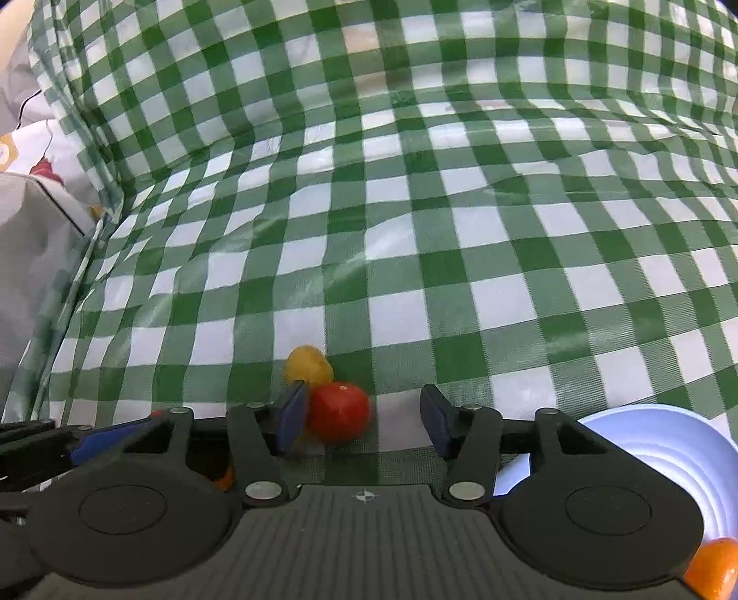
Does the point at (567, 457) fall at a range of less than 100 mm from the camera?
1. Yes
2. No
1.
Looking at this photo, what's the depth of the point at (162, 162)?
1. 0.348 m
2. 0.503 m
1.
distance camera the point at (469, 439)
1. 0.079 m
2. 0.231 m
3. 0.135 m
1.
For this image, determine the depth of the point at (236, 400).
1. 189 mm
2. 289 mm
1.
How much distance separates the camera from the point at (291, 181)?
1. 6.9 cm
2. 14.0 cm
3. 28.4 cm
3.
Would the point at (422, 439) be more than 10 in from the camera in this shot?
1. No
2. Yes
1.
